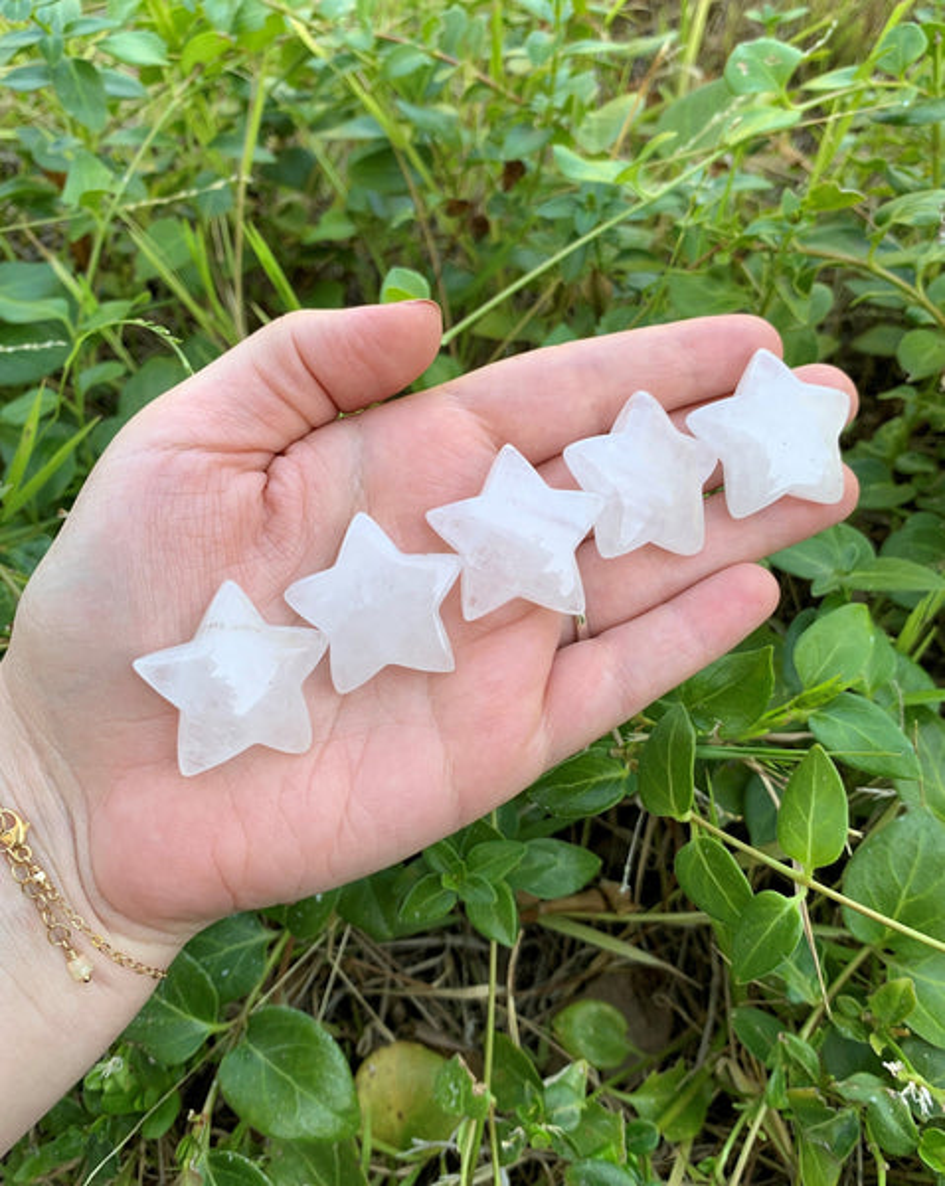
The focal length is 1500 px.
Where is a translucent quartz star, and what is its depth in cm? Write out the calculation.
Pixel: (236, 682)
Edge pixels: (178, 763), (285, 627)
Apparent span = sqrt((285 - 178)**2 + (763 - 627)**2) = 173 px
Physical span ~ 3.6 cm
Depth = focal length * physical span / apparent span = 1500 * 3.6 / 173 = 31.2 cm
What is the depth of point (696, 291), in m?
0.367
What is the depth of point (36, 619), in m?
0.311
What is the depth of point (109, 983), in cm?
31.3
